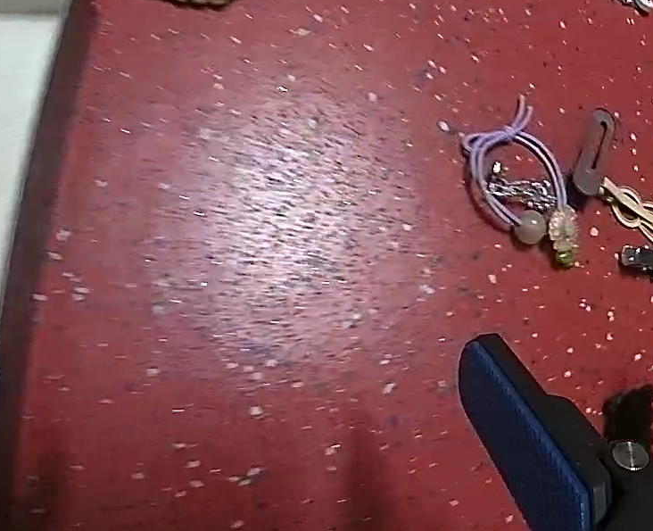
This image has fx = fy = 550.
Straight-line distance, the spot at pixel 624,21 to the spot at pixel 142,325?
Options: 516 mm | 298 mm
298 mm
What depth would a depth sensor at the camera report for the spot at pixel 397,413?
Options: 203 mm | 430 mm
203 mm
If you measured straight from the spot at pixel 119,457 to the spot at pixel 39,322 with a ruler, what would you get?
Options: 28 mm | 59 mm
59 mm
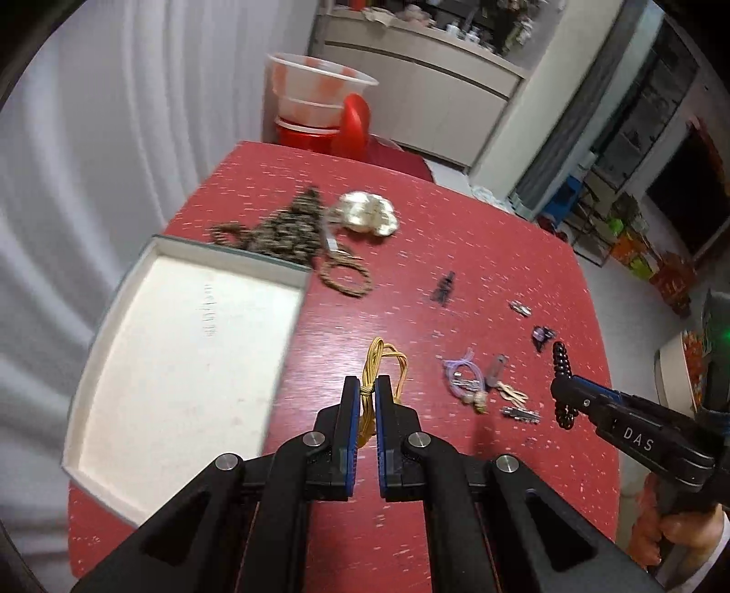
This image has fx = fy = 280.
Straight-line distance, the spot at pixel 237,487 to the spot at pixel 597,334?
Options: 115 mm | 344 mm | 199 mm | 593 mm
593 mm
What depth would a depth sensor at the camera report for the spot at pixel 365,463?
Options: 107 mm | 234 mm
234 mm
If you measured straight from the spot at pixel 428,126 to the spot at pixel 365,463 with a ruler, what would you get?
Options: 888 mm | 3558 mm | 1778 mm | 7119 mm
1778 mm
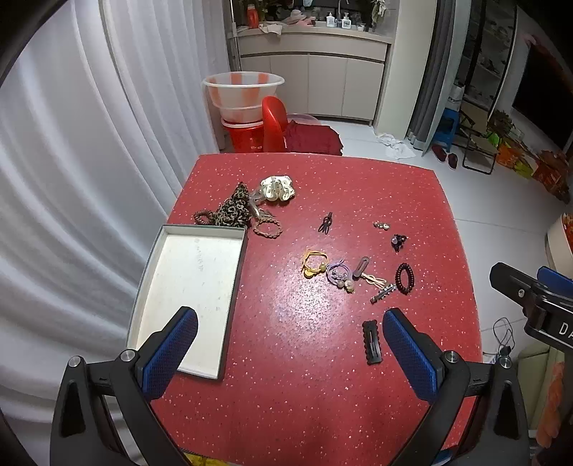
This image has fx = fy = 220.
Straight-line distance, the spot at pixel 361,319 to the spot at pixel 428,136?
Options: 3489 mm | 1694 mm | 822 mm | 399 mm
1694 mm
What depth would a depth sensor at the camera report for the spot at pixel 428,136?
Options: 2159 mm | 1338 mm | 830 mm
1338 mm
If you measured straight from the spot at pixel 395,117 to the spot at pixel 239,278 with a ruler, what would you get?
Options: 1256 mm | 886 mm | 2519 mm | 1779 mm
1779 mm
